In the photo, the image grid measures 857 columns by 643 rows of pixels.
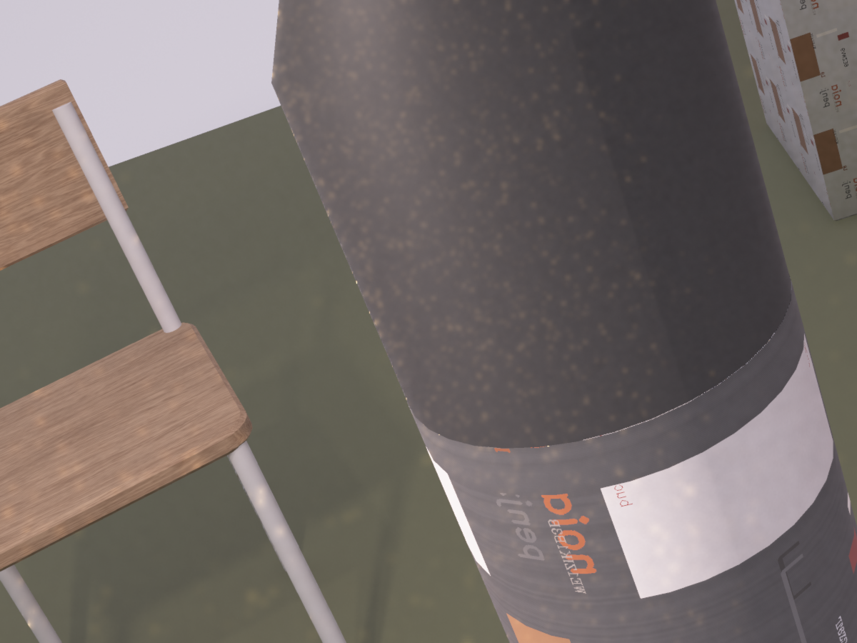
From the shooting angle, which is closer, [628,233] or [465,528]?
[628,233]

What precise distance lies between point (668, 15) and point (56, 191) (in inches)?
68.44

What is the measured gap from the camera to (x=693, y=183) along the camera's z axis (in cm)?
25.0

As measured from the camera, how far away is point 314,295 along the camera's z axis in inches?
123.30

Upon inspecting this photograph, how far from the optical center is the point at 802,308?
2332 mm

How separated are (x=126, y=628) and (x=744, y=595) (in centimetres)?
205.4

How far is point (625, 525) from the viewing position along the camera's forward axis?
0.895ft

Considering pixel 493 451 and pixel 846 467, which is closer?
pixel 493 451

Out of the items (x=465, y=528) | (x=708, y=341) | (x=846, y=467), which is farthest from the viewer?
(x=846, y=467)

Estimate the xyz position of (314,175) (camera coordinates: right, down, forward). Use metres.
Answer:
(-0.022, -0.029, 0.268)

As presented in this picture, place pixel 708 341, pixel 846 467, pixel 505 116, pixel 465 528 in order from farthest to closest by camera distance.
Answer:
pixel 846 467 > pixel 465 528 > pixel 708 341 > pixel 505 116

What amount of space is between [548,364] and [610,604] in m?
0.060

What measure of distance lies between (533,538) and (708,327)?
5.9 cm

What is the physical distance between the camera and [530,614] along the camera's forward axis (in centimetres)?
29.9

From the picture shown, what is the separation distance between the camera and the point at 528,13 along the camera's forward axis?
0.229m

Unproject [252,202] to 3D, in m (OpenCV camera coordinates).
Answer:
(-0.501, -0.339, 3.876)

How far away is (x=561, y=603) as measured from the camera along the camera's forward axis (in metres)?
0.289

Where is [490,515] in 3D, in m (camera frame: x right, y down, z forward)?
(0.013, 0.041, 0.287)

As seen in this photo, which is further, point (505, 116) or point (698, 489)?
point (698, 489)

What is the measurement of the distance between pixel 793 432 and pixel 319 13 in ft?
0.421

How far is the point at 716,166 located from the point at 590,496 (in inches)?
2.72

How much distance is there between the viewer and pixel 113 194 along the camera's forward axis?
1.900 meters

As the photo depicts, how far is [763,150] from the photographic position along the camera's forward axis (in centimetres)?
295.3
